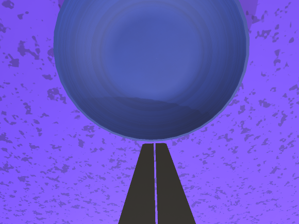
the bowl seen at (151, 59) depth from viewpoint (cm): 23.4
the spot at pixel (198, 202) depth from viewpoint (cm): 38.3
the spot at pixel (271, 54) depth from viewpoint (cm): 23.5
the spot at pixel (31, 196) depth from viewpoint (cm): 36.9
